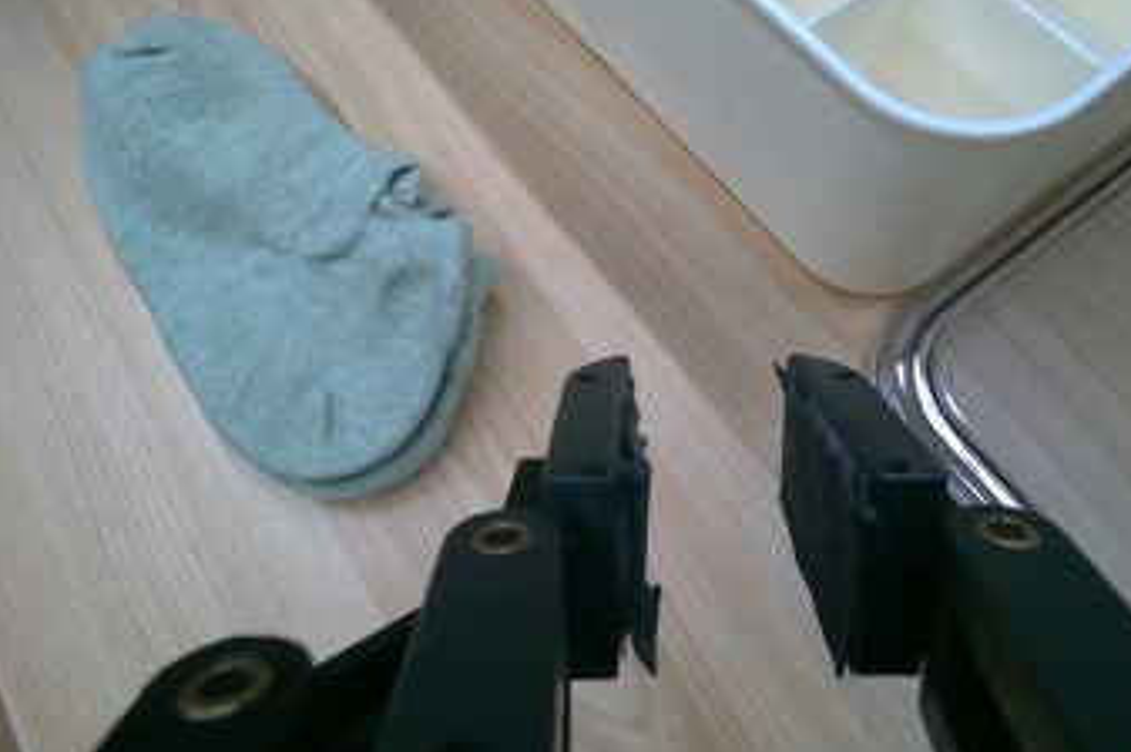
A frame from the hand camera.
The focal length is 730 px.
Not the length, the width: how wide is the grey-green sock near (293, 253)? Give it in cm. A rough figure will do.
8 cm
Tell me how long the grey-green sock near (293, 253) is, end to end. Give it in cm. A rough figure will do.
14 cm
